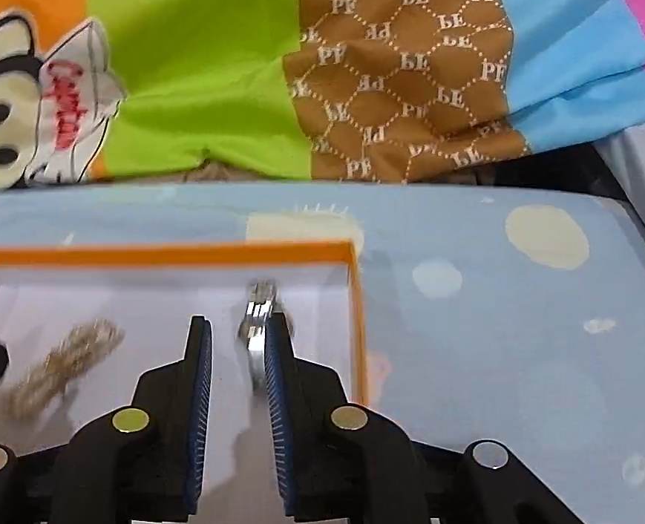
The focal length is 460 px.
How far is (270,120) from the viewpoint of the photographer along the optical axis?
10.87 inches

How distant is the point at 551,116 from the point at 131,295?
0.266m

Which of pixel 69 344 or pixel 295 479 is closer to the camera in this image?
pixel 295 479

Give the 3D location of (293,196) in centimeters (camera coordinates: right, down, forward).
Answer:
(-1.7, -3.9, 26.9)

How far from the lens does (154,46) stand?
0.272 metres

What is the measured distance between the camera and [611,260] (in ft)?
0.723

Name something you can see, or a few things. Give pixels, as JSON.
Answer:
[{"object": "silver bracelet", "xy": [258, 336]}]

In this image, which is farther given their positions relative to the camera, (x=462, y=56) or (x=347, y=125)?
(x=347, y=125)

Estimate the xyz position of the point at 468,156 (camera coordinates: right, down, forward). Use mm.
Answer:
(91, -62, 268)

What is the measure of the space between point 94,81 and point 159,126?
6.4 cm

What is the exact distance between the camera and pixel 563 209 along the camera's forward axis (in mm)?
249

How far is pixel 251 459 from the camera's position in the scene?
16.5 centimetres

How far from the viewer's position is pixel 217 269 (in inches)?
8.29

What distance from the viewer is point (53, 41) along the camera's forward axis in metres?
0.259

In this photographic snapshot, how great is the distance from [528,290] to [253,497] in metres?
0.156

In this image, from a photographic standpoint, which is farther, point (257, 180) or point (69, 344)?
point (257, 180)

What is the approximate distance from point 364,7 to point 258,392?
240mm

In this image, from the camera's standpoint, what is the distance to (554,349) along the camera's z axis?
0.190 meters
